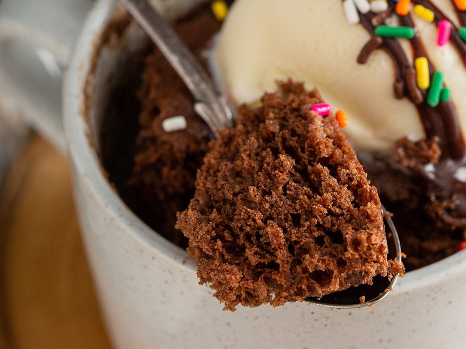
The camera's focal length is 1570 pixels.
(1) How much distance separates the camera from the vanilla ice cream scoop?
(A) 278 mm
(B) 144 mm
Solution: (A) 278 mm
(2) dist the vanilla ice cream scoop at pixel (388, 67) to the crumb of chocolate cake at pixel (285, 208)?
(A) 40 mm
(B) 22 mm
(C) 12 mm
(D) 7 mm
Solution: (A) 40 mm
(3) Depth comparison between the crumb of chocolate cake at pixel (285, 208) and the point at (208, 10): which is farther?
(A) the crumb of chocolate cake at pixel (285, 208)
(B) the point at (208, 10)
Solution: (B) the point at (208, 10)
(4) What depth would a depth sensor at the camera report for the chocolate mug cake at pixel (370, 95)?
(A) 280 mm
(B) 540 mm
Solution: (A) 280 mm
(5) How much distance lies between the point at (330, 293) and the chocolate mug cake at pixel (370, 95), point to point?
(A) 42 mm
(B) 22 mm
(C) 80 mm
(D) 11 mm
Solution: (A) 42 mm
